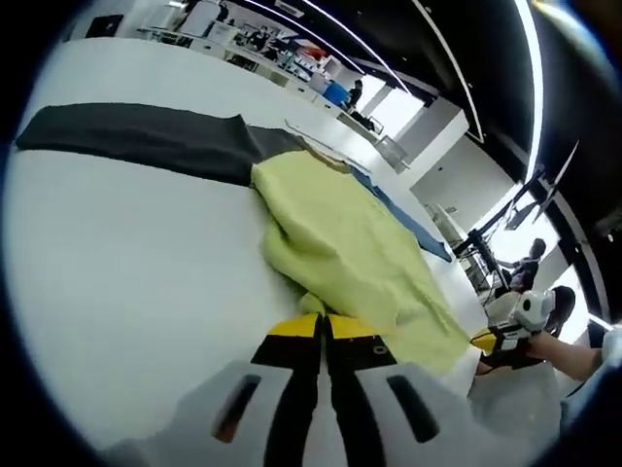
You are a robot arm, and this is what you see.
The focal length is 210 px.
the surface at 409,248 distance to camera (cm):
35
the surface at 281,319 distance from the surface at 301,241 (cm):
6
spatial distance the surface at 352,78 to the surface at 200,377 (cm):
735
measured depth of the surface at 301,241 (cm):
15
the surface at 352,78 depth (cm):
536
estimated depth of the surface at 281,319 (cm):
12
